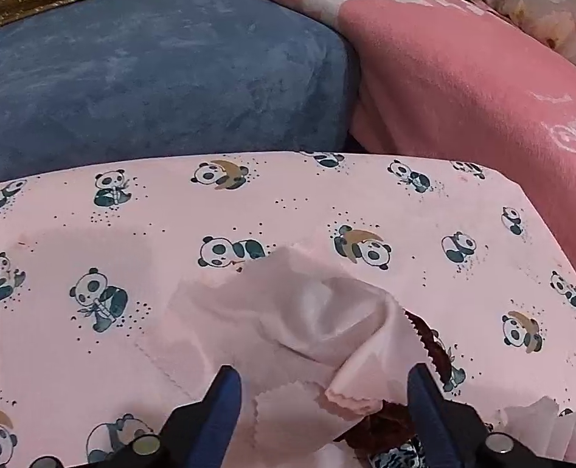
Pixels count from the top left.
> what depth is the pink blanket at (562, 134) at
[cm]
30.6 cm.
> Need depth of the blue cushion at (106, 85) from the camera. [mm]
323 mm.
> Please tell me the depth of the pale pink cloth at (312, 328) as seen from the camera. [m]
0.138 m.
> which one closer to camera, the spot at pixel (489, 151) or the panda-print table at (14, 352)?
The panda-print table at (14, 352).
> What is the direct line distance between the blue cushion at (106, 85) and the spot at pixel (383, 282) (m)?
0.320 m.
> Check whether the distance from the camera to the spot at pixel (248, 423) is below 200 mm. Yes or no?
Yes.
